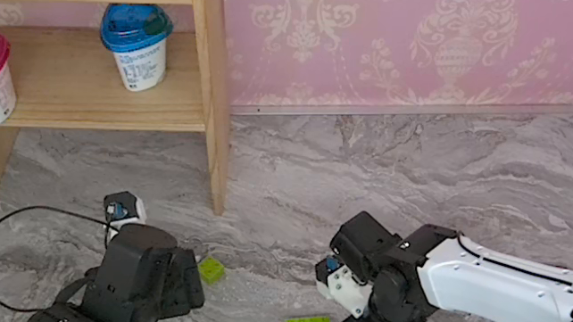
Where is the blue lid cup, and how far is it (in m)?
(137, 45), 0.881 m
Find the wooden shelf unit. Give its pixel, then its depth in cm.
(1, 41), 87.5 cm
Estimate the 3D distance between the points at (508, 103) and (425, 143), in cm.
20.8
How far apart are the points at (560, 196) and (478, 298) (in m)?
0.583
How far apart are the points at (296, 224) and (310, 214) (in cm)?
3.0
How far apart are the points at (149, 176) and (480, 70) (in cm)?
61.9
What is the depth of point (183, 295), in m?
0.733
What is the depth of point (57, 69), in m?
0.999
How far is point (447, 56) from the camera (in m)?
1.176
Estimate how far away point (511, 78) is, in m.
1.216
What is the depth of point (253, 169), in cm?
115.2
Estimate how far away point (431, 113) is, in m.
1.230
